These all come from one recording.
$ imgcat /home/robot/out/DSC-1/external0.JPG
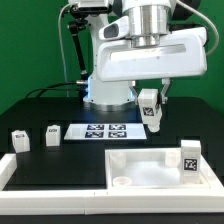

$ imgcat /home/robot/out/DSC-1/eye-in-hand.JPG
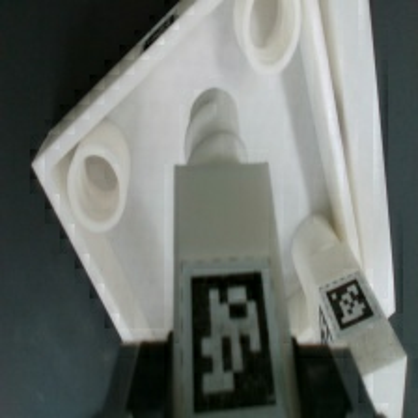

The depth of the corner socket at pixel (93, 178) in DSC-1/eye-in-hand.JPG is 7.8 in.
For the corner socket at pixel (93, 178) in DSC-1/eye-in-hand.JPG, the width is 1.3 in.
